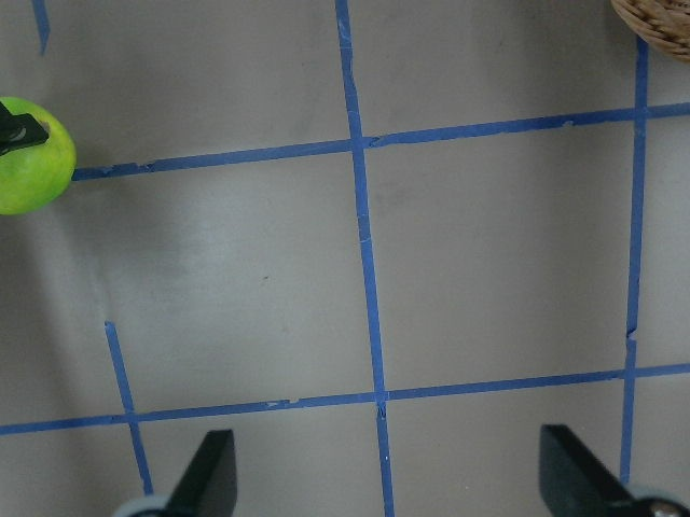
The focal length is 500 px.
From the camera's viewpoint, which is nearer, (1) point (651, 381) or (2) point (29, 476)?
(1) point (651, 381)

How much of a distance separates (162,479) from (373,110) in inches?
16.50

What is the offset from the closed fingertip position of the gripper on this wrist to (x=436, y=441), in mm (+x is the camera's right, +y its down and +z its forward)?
(76, 122, 334)

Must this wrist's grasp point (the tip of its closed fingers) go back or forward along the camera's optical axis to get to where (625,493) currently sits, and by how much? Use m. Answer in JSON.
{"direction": "back", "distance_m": 0.048}

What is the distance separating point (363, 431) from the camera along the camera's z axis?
0.49 meters

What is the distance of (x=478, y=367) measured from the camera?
47.3cm

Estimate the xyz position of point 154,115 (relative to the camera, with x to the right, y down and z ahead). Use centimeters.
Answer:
(-16.1, -11.9, 41.9)

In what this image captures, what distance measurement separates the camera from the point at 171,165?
0.43m

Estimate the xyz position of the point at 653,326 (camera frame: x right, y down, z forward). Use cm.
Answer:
(28.3, 6.3, 46.1)

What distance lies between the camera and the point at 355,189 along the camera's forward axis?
43.2 centimetres

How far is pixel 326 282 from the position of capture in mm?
454

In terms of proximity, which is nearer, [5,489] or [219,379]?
[219,379]

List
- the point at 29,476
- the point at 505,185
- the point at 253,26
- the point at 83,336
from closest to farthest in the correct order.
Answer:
the point at 253,26
the point at 505,185
the point at 83,336
the point at 29,476

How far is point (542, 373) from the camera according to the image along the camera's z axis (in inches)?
18.67

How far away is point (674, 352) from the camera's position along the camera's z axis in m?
0.47

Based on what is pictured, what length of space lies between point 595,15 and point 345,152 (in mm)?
225

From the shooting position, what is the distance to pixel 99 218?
442mm

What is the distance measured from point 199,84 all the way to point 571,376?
0.42 metres

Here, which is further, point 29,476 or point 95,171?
point 29,476

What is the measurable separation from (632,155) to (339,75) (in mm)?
255

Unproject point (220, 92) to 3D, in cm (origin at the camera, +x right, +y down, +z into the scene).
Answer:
(-10.4, -13.7, 41.3)

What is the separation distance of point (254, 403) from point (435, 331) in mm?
187

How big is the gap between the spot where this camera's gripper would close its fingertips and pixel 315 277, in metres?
0.30

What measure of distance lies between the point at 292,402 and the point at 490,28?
373mm

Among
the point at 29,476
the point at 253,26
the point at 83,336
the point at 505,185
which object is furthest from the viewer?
the point at 29,476

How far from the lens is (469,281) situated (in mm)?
452

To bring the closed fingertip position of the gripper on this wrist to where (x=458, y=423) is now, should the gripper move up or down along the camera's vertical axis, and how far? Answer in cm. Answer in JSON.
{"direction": "down", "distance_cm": 10.4}
